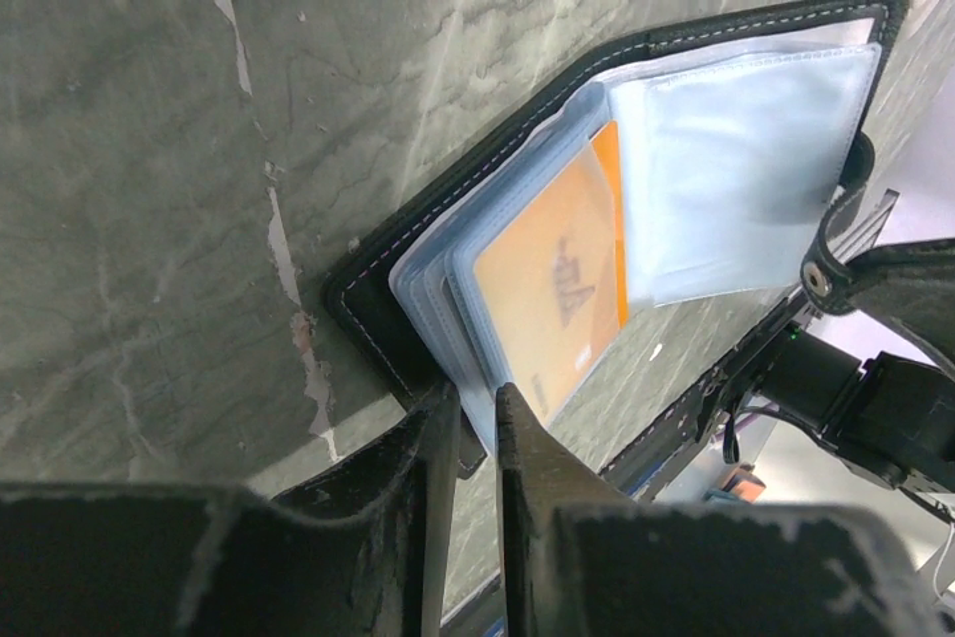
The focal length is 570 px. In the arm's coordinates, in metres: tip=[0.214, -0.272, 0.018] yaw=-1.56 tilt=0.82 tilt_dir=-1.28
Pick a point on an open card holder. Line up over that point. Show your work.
Open card holder: pixel (735, 159)
Where the gripper would land: (476, 389)
Gap right in the image ≈ 0.086 m
Gap up in the image ≈ 0.042 m
Image right, in the arm's axes = (cos(yaw), sin(yaw)) = (cos(-1.56), sin(-1.56)) = (0.011, -1.000)
Image up, in the arm's axes = (-sin(yaw), cos(yaw)) = (1.000, 0.011)
Move = gap right × image right + gap up × image up = 0.086 × (0.011, -1.000) + 0.042 × (1.000, 0.011) = (0.043, -0.086) m
Target = tip + move = (0.214, -0.272) + (0.043, -0.086) = (0.257, -0.358) m
Length of the move = √(0.043² + (-0.086)²) = 0.096 m
Lined up before the move (within 0.02 m)? 0.096 ≥ 0.02, so no
